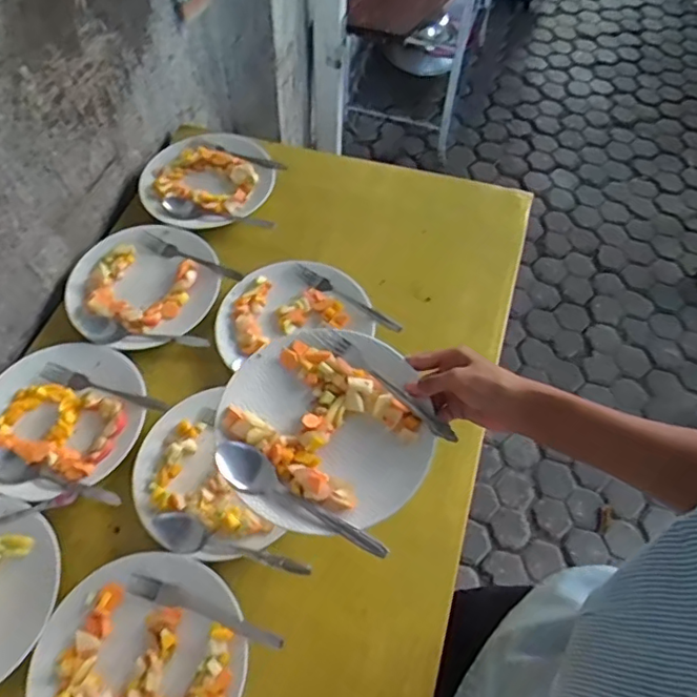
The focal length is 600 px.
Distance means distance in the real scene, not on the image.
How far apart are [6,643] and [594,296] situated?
1.723 meters

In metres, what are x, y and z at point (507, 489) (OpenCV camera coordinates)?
(0.396, 0.351, 1.512)

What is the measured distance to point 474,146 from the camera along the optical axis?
7.199 feet

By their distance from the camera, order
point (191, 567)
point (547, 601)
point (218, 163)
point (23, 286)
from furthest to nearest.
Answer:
point (218, 163) → point (23, 286) → point (191, 567) → point (547, 601)

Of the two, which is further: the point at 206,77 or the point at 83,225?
the point at 206,77

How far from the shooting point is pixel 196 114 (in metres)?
1.121

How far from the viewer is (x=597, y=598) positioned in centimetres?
32.2

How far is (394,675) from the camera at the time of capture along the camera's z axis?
23.72 inches

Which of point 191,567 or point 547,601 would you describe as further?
point 191,567

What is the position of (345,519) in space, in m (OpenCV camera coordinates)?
(-0.003, 0.147, 0.520)

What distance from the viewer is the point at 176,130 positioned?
103.8 centimetres

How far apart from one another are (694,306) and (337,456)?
167.3cm

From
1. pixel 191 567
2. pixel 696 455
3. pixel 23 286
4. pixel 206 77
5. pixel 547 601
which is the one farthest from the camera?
pixel 206 77

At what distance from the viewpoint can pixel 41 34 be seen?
0.703 meters

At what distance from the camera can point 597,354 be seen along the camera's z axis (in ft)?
5.709

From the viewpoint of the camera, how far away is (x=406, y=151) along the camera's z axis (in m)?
2.211

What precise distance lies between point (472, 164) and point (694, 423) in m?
1.117

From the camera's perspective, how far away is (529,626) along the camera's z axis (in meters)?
0.538

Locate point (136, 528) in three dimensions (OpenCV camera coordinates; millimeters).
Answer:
(-236, 200, 672)

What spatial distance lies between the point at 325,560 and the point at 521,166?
1867 millimetres

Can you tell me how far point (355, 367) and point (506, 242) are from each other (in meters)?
0.397

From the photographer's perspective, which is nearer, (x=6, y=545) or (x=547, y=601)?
(x=547, y=601)

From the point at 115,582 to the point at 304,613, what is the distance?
198 mm
